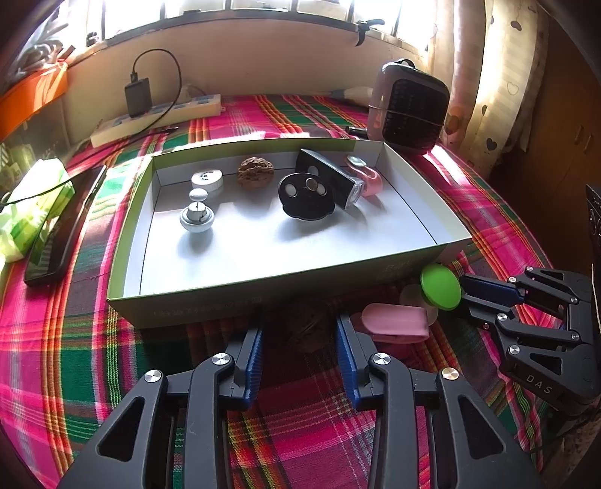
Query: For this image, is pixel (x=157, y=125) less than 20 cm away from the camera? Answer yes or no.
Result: No
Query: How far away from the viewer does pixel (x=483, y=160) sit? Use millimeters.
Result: 636 mm
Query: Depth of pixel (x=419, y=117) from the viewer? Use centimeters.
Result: 24.8 cm
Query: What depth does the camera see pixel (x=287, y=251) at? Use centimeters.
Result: 16.0 cm
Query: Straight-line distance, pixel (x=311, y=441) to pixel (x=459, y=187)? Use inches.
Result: 14.1 in
